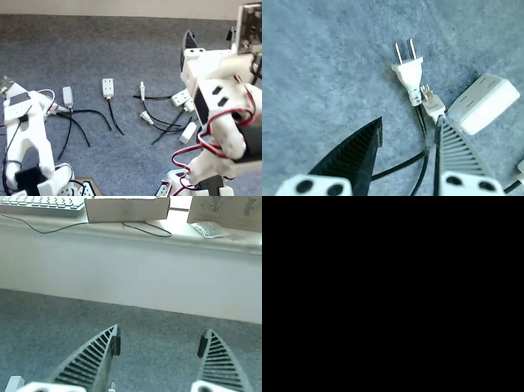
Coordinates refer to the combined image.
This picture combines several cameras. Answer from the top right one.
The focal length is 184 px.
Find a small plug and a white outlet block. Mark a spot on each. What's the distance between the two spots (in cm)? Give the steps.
Small plug: at (431, 103), depth ≈ 15.5 cm
White outlet block: at (483, 103), depth ≈ 13.6 cm
Offset across the image ≈ 3.4 cm
Depth offset = 15.5 − 13.6 = 1.9 cm
Distance = √(offset across the image² + depth offset²) = √(3.4² + 1.9²) = 3.9 cm
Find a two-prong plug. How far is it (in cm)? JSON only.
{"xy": [409, 72], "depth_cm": 14.4}
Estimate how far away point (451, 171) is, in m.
0.080
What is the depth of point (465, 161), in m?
0.087
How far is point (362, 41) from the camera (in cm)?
14.3
